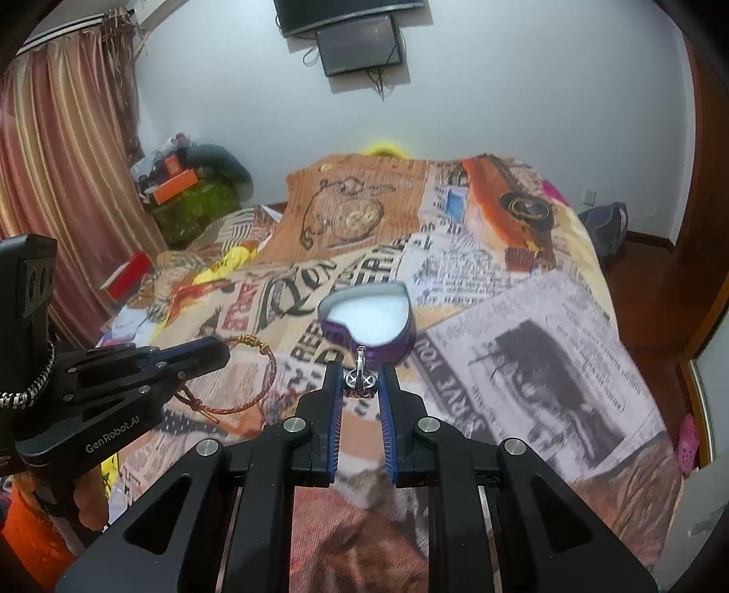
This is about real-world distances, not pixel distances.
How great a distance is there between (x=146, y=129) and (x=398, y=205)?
87.28 inches

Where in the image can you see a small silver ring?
[359,376]

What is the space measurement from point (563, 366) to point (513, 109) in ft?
4.646

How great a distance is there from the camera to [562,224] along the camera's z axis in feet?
1.713

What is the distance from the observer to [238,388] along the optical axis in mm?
264

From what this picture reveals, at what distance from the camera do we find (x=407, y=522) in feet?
0.428

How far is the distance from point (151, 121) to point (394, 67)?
184.0 centimetres

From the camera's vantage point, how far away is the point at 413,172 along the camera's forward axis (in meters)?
0.772

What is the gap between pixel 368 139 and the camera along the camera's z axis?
134.3cm

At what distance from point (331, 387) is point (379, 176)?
69.9cm

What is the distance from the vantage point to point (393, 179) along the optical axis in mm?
708

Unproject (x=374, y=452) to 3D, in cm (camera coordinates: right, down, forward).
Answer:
(1.4, 11.0, 18.6)

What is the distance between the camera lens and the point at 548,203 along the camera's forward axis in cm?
55.2

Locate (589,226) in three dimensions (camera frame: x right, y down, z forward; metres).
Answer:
(1.165, -0.374, 1.001)

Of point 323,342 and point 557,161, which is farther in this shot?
point 557,161

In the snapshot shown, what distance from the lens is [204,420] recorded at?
23.8 centimetres

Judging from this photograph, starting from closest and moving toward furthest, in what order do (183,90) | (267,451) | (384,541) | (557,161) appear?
(267,451) → (384,541) → (557,161) → (183,90)

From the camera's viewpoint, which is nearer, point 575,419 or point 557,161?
point 575,419
